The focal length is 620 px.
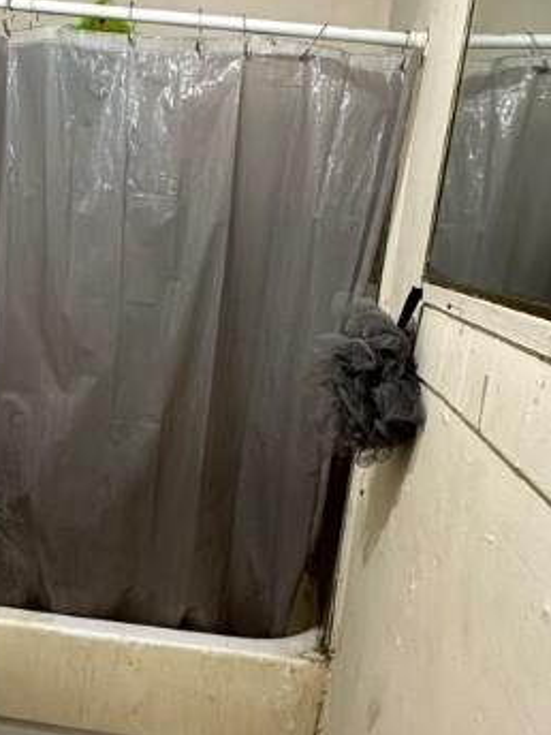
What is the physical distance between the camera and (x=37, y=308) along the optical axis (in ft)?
4.52

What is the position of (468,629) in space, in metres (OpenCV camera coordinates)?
(0.19, 0.27, 0.66)

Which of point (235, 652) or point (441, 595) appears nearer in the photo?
point (441, 595)

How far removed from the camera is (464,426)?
0.76 m

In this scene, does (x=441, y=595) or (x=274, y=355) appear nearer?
(x=441, y=595)

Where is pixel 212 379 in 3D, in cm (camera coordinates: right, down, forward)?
(-16, 3, 144)

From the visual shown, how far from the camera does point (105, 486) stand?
1456mm

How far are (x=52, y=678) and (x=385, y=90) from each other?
4.98 ft

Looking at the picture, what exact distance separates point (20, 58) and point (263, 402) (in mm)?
920

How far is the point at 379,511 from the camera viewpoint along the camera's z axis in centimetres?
112

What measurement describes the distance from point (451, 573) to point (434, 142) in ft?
2.42

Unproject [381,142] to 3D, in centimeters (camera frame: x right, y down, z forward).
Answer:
(20, -46, 135)

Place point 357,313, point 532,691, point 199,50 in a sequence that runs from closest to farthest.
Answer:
point 532,691, point 357,313, point 199,50

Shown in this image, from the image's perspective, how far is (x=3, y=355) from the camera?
1.39 m

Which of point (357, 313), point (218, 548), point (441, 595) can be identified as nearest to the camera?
point (441, 595)

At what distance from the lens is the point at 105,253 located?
1.35 meters

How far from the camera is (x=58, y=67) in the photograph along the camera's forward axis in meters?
1.29

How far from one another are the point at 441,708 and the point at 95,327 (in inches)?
39.9

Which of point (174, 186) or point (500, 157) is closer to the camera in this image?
point (500, 157)

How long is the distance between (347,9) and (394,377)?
4.42 feet

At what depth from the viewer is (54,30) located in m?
1.29

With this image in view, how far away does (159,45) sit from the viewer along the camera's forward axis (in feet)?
4.31

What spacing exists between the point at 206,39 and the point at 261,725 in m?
1.54
